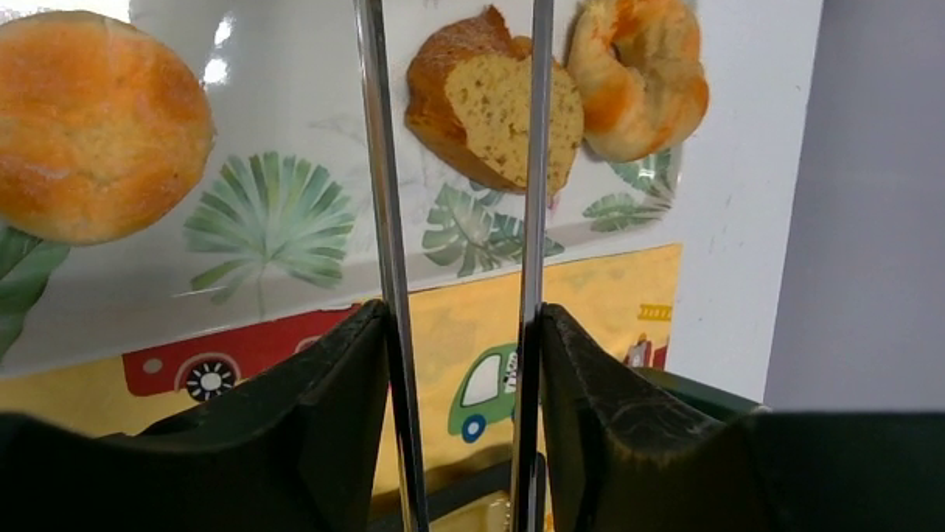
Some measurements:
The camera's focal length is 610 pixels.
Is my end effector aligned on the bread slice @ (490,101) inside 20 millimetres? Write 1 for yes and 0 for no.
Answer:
0
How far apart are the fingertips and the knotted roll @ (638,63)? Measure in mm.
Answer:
266
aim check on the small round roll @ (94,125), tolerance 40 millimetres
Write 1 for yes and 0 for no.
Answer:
0
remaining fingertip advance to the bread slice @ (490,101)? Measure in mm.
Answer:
152
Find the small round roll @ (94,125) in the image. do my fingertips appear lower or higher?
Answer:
lower
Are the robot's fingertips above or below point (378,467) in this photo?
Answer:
above
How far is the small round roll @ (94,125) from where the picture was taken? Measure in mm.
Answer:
167
